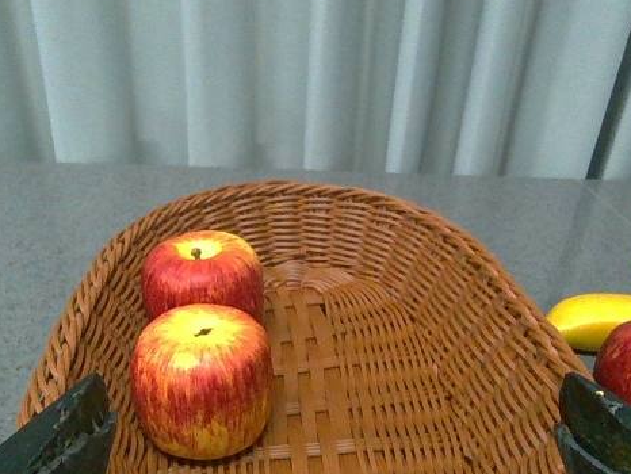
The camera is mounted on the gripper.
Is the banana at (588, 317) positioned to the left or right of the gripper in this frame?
right
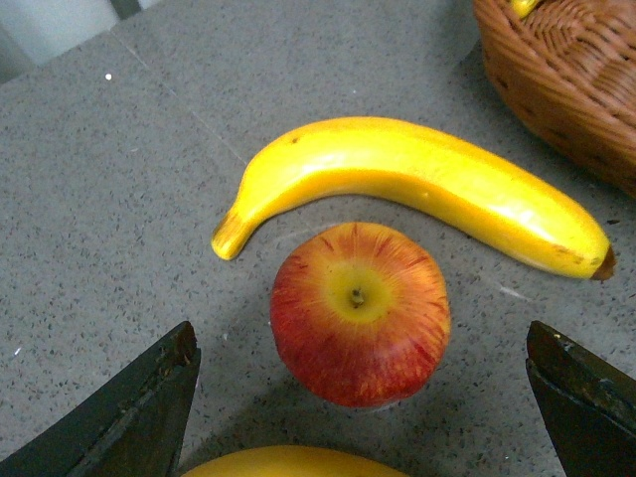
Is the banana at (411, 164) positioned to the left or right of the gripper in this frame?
right
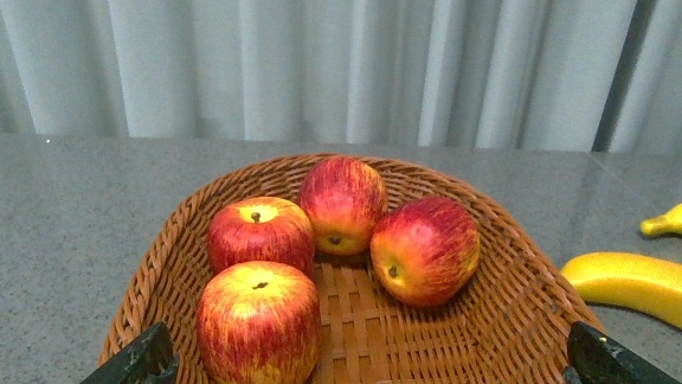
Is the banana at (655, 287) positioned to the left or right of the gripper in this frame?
right
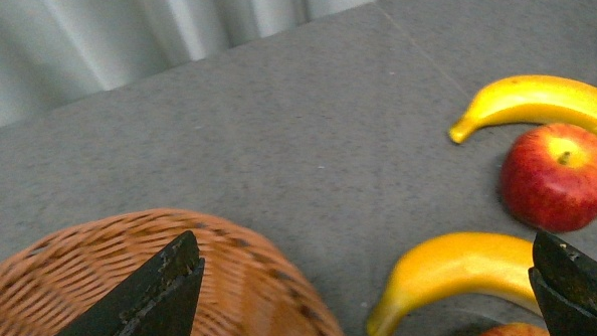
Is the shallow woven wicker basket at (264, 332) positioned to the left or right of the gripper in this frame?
left
